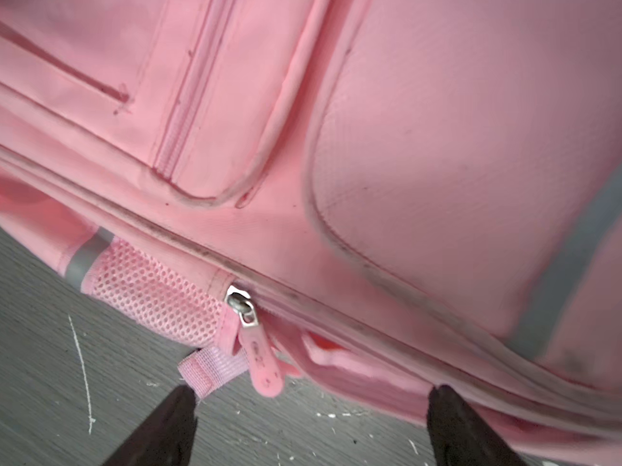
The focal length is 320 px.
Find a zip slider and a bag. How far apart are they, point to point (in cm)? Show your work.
Zip slider: at (266, 374), depth ~ 13.2 cm
Bag: at (400, 161), depth ~ 11.0 cm
Difference in the image plane ~ 9.2 cm
Depth difference = 13.2 - 11.0 = 2.2 cm
Distance = sqrt(difference in the image plane**2 + depth difference**2) = sqrt(9.2**2 + 2.2**2) = 9.5 cm
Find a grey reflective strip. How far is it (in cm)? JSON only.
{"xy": [592, 222], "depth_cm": 10.1}
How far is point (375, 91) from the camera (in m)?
0.107
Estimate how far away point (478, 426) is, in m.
0.077
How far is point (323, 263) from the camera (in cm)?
12.4
